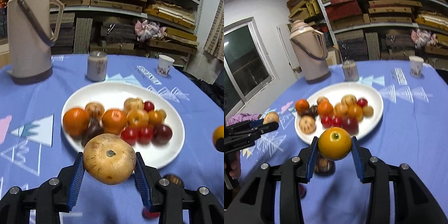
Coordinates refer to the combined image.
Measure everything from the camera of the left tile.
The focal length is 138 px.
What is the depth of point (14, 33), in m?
0.275
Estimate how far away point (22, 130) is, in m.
0.253
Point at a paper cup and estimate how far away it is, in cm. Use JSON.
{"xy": [165, 65], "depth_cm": 52.3}
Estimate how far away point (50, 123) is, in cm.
27.9
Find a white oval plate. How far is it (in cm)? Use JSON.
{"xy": [174, 147], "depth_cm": 23.9}
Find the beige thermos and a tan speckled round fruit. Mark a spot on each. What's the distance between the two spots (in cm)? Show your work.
Beige thermos: pixel (30, 28), depth: about 28.3 cm
Tan speckled round fruit: pixel (109, 159), depth: about 10.0 cm
Offset in the image plane: about 37.0 cm
Depth offset = 28.3 - 10.0 = 18.3 cm
Straight-line distance = sqrt(offset in the image plane^2 + depth offset^2) = sqrt(37.0^2 + 18.3^2) = 41.3 cm
